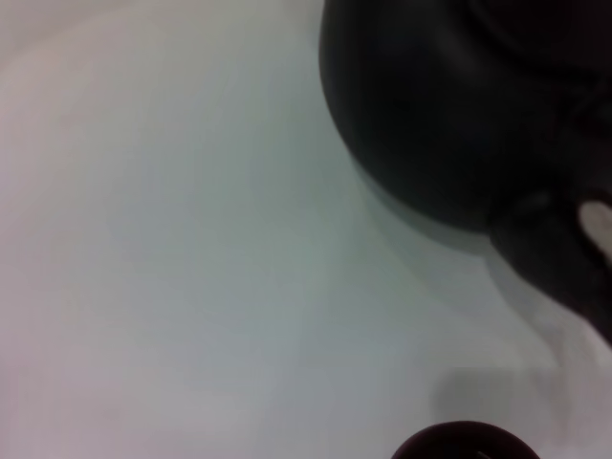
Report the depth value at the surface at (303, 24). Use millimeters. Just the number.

253

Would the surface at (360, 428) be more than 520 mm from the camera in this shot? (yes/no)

no

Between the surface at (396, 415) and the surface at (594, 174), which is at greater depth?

surface at (396, 415)

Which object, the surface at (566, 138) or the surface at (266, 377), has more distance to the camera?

surface at (266, 377)

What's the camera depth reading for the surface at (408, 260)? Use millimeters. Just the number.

229

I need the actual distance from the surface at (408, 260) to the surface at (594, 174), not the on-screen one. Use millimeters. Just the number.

84

